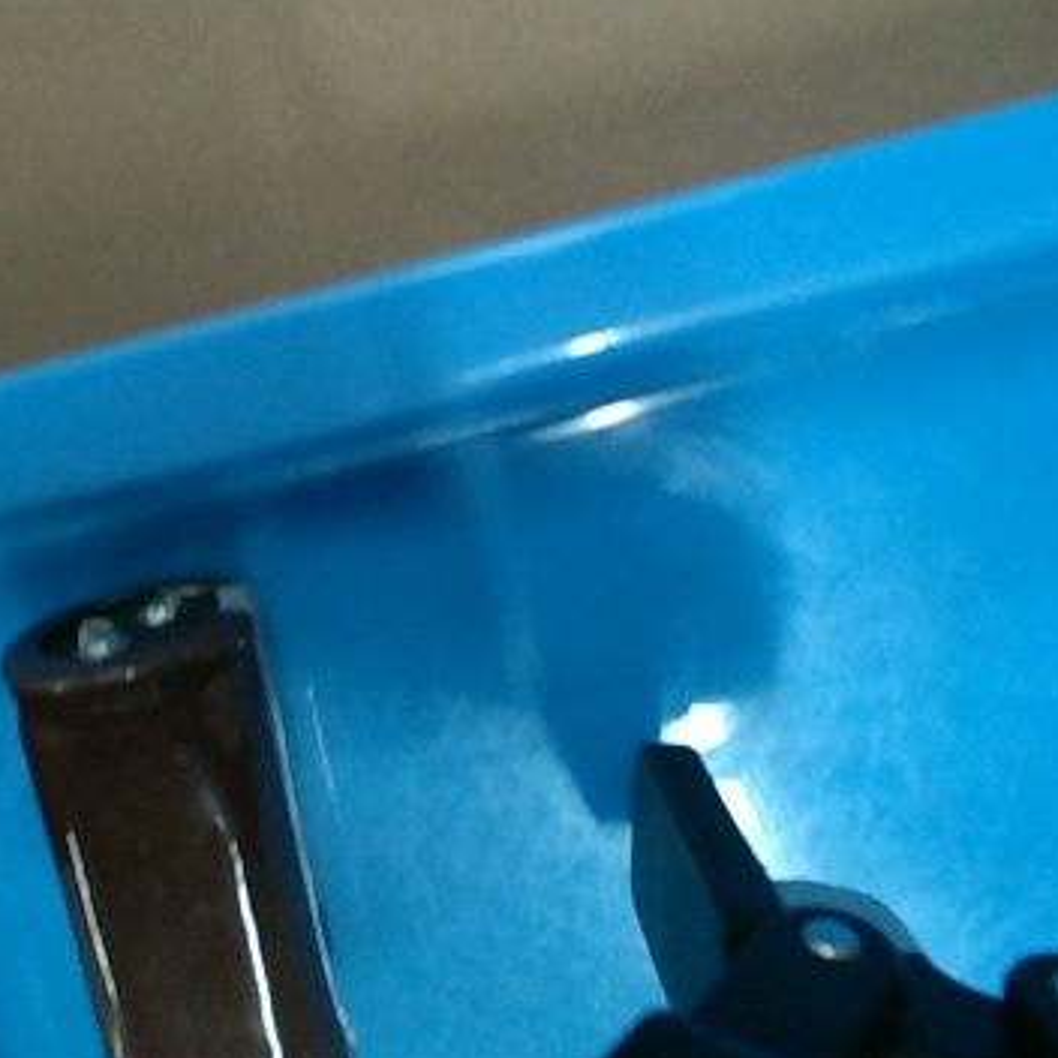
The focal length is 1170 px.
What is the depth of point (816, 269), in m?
0.112
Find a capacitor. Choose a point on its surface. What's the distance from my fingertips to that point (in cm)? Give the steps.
Where the fingertips would meet: pixel (291, 808), depth ≈ 16.4 cm
Capacitor: pixel (169, 837), depth ≈ 12.6 cm
Forward = object depth − fingertip depth = 12.6 − 16.4 = -3.8 cm
Right of the fingertips ≈ -1.1 cm
Down from the fingertips ≈ -1.1 cm
Distance = √(forward² + right² + down²) = √((-3.8)² + (-1.1)² + (-1.1)²) = 4.1 cm
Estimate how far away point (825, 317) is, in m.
0.141
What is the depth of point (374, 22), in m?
0.140
